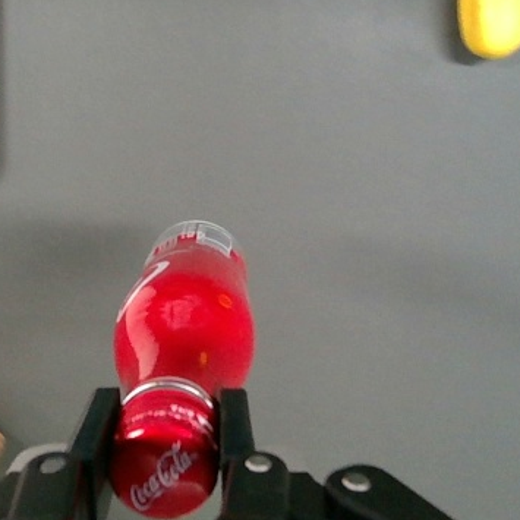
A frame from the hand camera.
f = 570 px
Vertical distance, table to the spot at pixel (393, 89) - 0.0 cm
